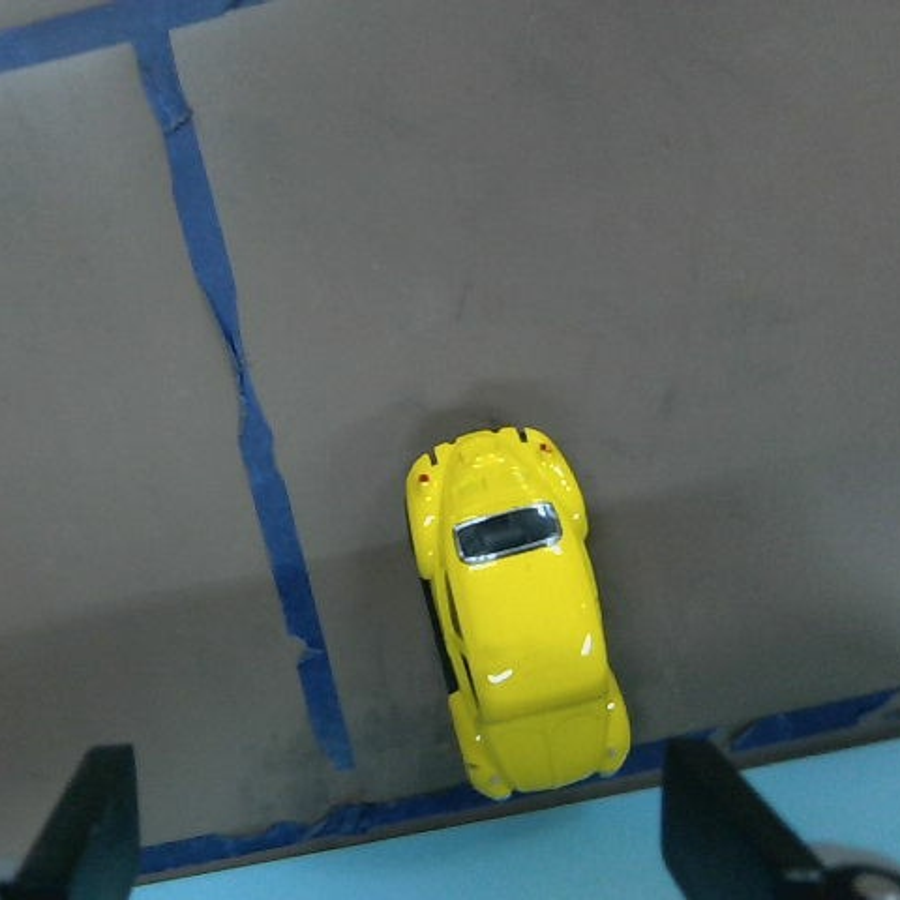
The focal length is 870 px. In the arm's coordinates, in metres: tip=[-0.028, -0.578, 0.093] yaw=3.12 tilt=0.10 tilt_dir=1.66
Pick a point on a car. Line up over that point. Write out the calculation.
Car: at (495, 505)
Where the gripper would land: (368, 586)
Error right in the picture ≈ 0.031 m
Error up in the picture ≈ 0.032 m
Picture right, in the arm's axes = (cos(yaw), sin(yaw)) = (cos(3.12), sin(3.12)) = (-1.000, 0.022)
Picture up, in the arm's axes = (-sin(yaw), cos(yaw)) = (-0.022, -1.000)
Move = error right * picture right + error up * picture up = 0.031 * (-1.000, 0.022) + 0.032 * (-0.022, -1.000) = (-0.032, -0.031) m
Goal = tip + move = (-0.028, -0.578) + (-0.032, -0.031) = (-0.060, -0.609) m
Distance to move = sqrt((-0.032)^2 + (-0.031)^2) = 0.045 m
Lined up before moving (within 0.02 m)? 0.045 >= 0.02, so no
